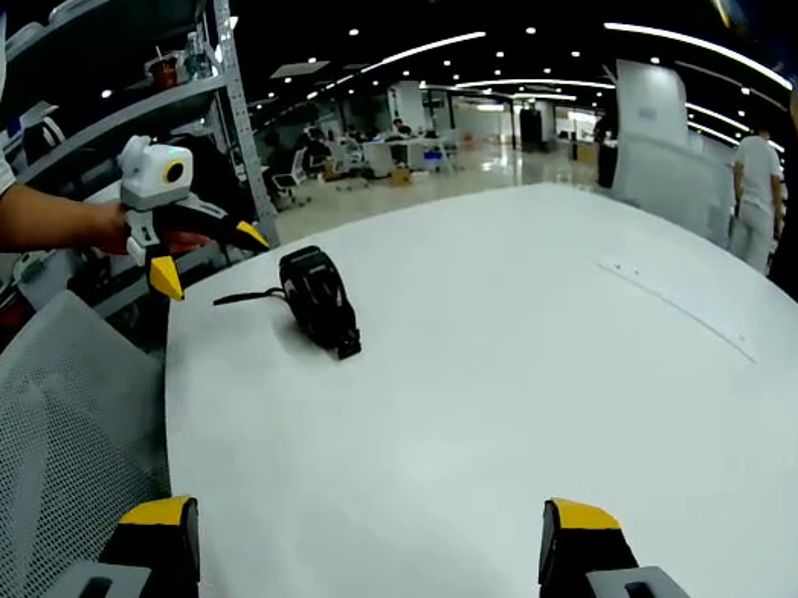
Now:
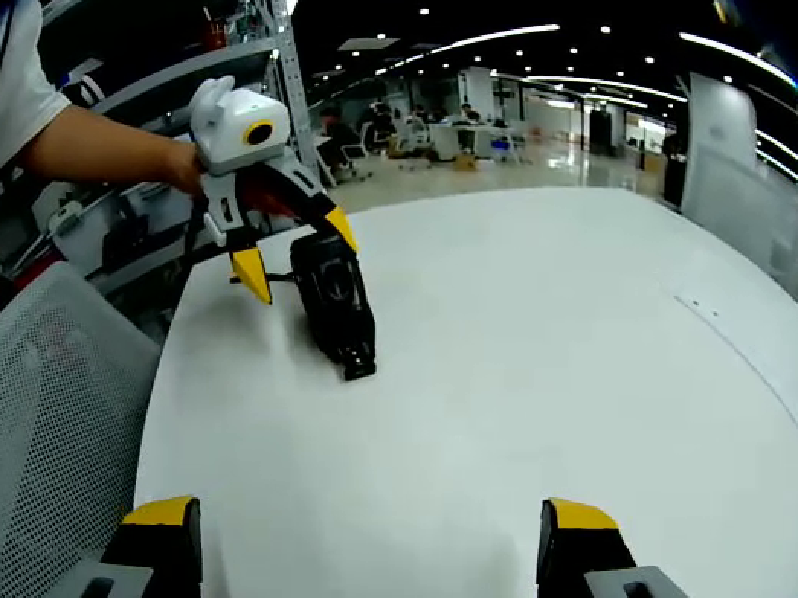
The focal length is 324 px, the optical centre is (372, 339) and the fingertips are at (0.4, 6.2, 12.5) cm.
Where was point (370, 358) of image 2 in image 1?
[356, 339]
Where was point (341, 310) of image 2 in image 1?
[327, 307]
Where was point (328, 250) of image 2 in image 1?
[314, 260]
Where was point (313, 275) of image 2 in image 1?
[305, 279]
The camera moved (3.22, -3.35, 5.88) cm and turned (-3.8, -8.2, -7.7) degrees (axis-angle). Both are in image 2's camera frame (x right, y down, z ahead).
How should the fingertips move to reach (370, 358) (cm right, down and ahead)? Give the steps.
Match in image 1: (356, 339)
Lens distortion: small
With the camera's turn undone = (356, 339) rotated by (3.8, 8.2, 7.7) degrees = (404, 318)
Shift in y = 318 - 358 = -40 px
Pixels from centre = 318 - 339 = -21 px
Depth = (focal length · move down - pixels from centre · move ahead) / shift = (324 · (-3.35) - (-21) · 5.88) / (-40) = (-1085.4 - (-123.48)) / (-40) = -961.92 / (-40) = 24.0 cm
Right of the camera = (x - centre x) · depth / focal length = (370 - 372) · 24.0 / 324 = -0.1 cm
Down from the camera = (y - centre y) · depth / focal length = (358 - 339) · 24.0 / 324 = 1.4 cm
Offset = (right, down, depth) - fingertips = (-0.1, 1.4, 24.0) - (0.4, 6.2, 12.5) = (-0.5, -4.8, 11.5) cm
Would closing now pinch that exact spot? no
